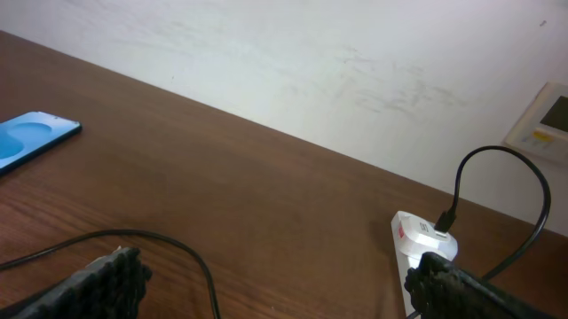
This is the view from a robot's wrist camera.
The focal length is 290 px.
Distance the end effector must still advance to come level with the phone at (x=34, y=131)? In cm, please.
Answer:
Looks like 28.7 cm.
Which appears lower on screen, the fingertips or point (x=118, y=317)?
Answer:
In the photo, point (x=118, y=317) appears lower than the fingertips.
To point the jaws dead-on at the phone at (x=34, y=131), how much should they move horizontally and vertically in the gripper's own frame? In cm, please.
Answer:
You'd move 33.2 cm left and 5.4 cm down.
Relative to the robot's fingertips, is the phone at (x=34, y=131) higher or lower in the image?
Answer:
The phone at (x=34, y=131) is higher in the image.
